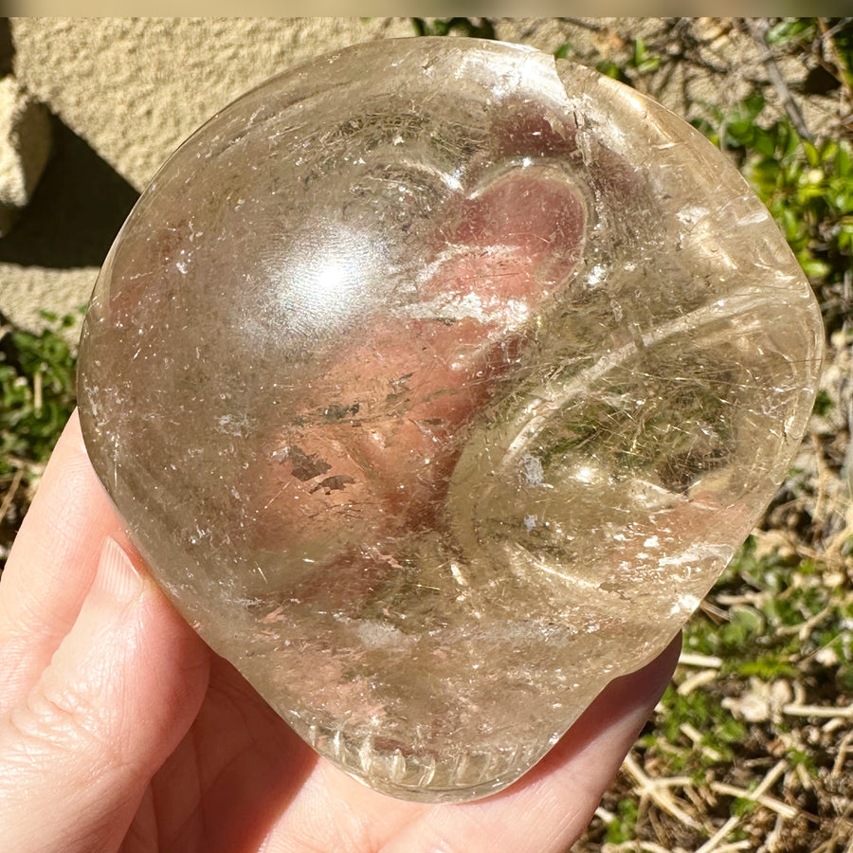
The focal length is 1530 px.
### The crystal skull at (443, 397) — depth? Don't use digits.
nineteen centimetres

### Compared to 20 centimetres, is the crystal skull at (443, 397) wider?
no

